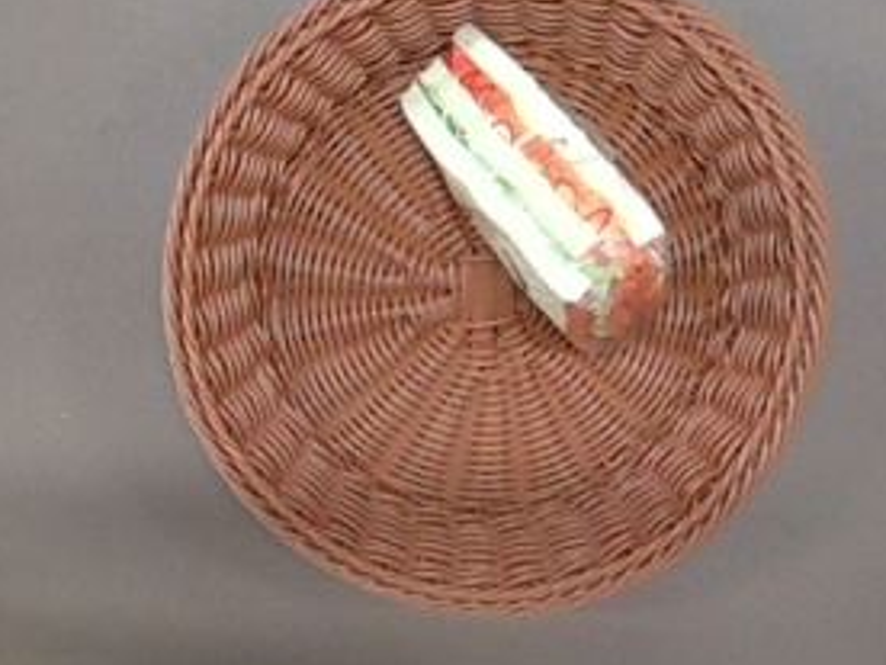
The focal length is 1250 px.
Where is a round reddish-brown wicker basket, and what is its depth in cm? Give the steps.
Position in the image: (383, 399)
Edge pixels: (165, 276), (826, 276)
Apparent size = 826 − 165 = 661 px
Physical size ≈ 29.1 cm
Distance = focal length × physical size / apparent size = 1250 × 29.1 / 661 = 55.0 cm
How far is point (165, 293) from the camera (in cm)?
55.6
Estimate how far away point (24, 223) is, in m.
0.61
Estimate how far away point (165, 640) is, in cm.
65.6
